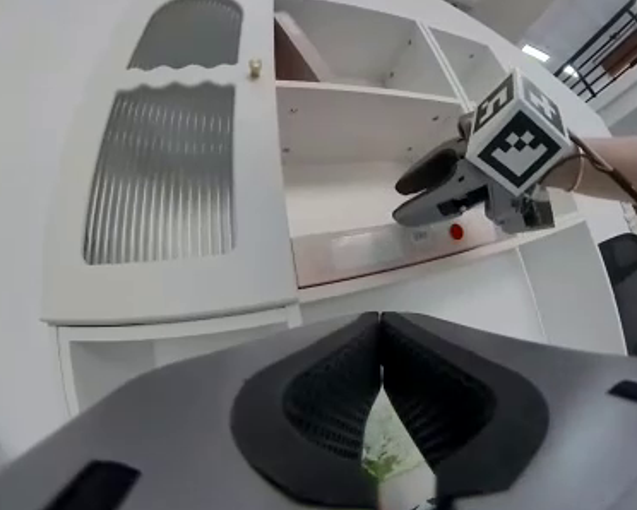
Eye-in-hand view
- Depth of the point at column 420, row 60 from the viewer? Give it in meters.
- The point at column 420, row 60 has a depth from the camera of 0.482 m.
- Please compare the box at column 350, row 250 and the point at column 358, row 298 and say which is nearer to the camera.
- Depth-wise, of the box at column 350, row 250 and the point at column 358, row 298, the nearer is the box at column 350, row 250.
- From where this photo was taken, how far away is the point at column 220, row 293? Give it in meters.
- The point at column 220, row 293 is at a depth of 0.263 m.
